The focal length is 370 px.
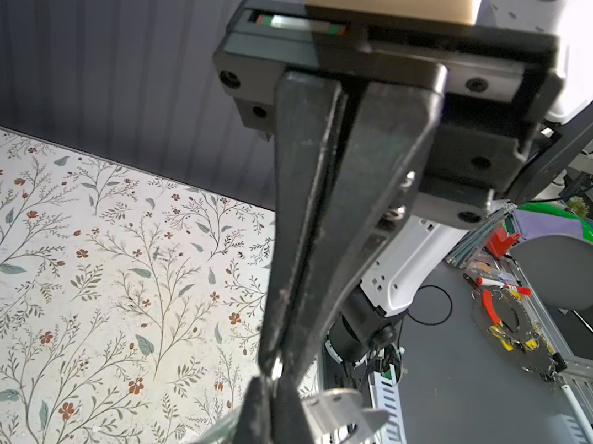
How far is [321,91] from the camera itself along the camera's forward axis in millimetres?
105

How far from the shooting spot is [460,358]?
71.3 cm

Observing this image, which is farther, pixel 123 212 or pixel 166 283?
pixel 123 212

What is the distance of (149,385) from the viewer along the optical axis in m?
0.473

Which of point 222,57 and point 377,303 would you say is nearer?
point 222,57

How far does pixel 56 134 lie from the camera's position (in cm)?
70.9

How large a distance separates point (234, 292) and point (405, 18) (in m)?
0.550

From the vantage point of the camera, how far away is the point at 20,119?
685mm

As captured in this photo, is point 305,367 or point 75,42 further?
point 75,42

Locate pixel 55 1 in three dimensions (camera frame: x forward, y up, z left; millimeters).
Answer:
(548, 337, 393)

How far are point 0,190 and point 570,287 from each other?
1311 mm

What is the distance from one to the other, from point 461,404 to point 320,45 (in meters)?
0.676

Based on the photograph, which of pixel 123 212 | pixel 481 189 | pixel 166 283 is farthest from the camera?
pixel 123 212

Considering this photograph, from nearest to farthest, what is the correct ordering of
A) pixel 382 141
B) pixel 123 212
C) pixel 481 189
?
1. pixel 382 141
2. pixel 481 189
3. pixel 123 212

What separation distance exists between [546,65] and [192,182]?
29.62 inches

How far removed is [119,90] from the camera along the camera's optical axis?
651 mm

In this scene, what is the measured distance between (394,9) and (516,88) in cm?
4.0

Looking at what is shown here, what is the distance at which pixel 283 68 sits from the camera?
4.39 inches

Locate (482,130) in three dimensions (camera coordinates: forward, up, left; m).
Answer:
(0.116, 0.027, -0.057)

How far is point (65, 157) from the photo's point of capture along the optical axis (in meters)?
0.655

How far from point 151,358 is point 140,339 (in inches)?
1.17

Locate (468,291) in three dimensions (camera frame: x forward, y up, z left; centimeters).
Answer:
(85.3, -13.7, -36.9)

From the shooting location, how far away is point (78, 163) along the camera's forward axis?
659 millimetres
